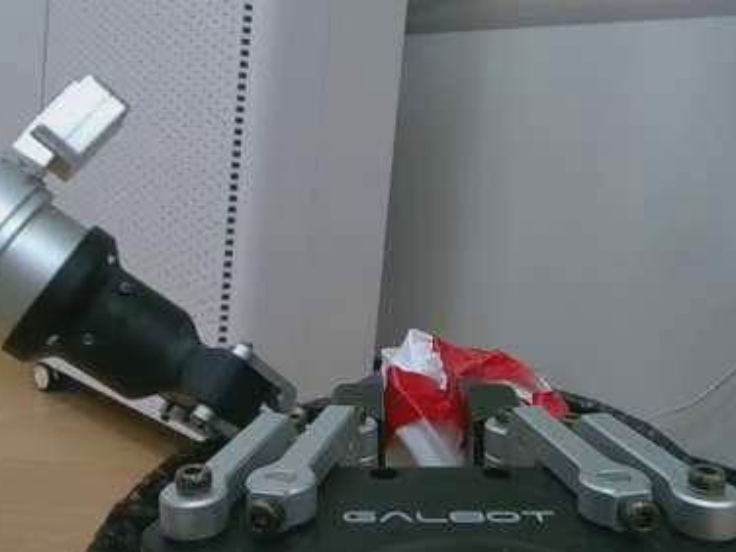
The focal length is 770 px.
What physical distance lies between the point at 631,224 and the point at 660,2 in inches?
13.06

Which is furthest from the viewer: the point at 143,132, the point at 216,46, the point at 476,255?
the point at 476,255

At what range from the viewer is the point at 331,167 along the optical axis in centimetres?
104.7

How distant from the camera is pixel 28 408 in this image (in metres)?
1.243

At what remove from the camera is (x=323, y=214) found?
1053mm

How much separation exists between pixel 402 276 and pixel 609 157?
0.467m

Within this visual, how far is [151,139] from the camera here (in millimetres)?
1065

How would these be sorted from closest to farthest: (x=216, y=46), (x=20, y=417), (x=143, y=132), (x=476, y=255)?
1. (x=216, y=46)
2. (x=143, y=132)
3. (x=20, y=417)
4. (x=476, y=255)

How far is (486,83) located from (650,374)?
0.556 m

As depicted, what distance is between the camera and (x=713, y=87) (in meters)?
1.057

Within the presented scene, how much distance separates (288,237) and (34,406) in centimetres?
56.2

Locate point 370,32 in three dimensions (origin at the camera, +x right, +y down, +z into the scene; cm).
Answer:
(0.4, -34.4, 106.1)

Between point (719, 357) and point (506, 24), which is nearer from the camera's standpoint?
point (719, 357)

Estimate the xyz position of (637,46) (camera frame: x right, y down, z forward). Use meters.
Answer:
(0.407, -0.348, 1.126)

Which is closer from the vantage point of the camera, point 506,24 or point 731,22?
point 731,22

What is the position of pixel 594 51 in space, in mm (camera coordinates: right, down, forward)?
(355, -352, 1174)

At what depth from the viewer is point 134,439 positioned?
45.67 inches

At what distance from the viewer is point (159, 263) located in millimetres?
1060

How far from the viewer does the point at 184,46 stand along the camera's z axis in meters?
1.004

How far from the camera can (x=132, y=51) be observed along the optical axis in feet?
3.570

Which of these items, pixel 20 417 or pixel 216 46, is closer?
pixel 216 46

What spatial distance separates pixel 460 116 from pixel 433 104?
6.7cm

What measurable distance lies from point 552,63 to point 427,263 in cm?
42.5
